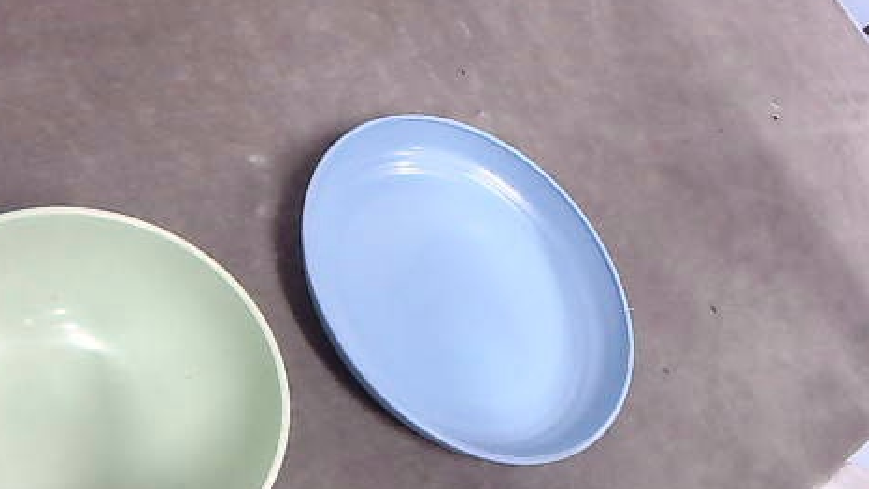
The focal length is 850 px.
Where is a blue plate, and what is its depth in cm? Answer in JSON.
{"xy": [466, 288], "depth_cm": 45.0}
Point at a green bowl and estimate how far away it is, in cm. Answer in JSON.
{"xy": [68, 366], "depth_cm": 33.2}
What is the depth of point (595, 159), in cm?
57.0
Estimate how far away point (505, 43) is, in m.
0.577
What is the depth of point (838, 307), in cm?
63.9
